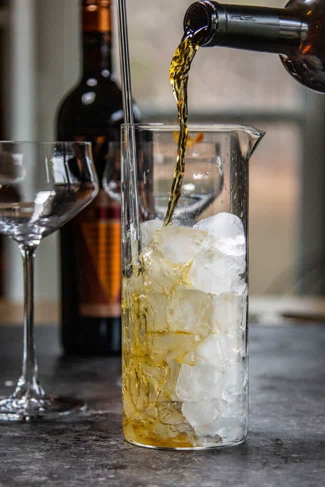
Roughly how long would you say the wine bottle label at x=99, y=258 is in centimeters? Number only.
11.3

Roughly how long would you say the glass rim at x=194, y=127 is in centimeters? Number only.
9.0

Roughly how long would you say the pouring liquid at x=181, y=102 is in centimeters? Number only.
12.4

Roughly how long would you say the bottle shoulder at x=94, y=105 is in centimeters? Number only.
6.9

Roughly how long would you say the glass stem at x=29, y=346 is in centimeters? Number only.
11.1

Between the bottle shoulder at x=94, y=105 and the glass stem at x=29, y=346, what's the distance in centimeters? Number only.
27.0

